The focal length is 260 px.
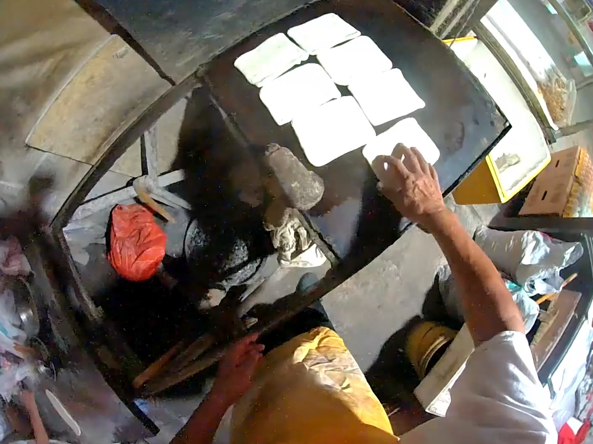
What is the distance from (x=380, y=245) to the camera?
50.8 cm

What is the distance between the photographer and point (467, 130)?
48.8cm

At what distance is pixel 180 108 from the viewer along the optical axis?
64.4 centimetres

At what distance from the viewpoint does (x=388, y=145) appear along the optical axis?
494mm

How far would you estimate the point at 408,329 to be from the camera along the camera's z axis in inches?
46.74

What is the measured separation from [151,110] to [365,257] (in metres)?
0.635

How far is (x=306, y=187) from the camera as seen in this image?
46.4cm

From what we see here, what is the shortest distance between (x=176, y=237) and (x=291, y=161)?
33.33 inches

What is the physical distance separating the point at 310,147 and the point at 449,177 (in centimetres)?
31.5

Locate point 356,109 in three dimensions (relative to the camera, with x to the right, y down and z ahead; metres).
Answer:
(0.127, -0.238, 0.500)

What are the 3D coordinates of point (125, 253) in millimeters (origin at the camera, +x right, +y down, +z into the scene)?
(-730, 141, 929)

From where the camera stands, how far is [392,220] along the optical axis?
503 mm

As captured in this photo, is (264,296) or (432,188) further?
(264,296)

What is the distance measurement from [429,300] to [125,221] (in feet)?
4.898

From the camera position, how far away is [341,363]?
58.1 cm

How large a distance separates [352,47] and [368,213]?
39.5 cm

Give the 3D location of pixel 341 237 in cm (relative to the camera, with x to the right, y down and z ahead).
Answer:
(8.8, 3.0, 51.0)

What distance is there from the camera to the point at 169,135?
724 mm

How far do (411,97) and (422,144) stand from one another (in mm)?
113
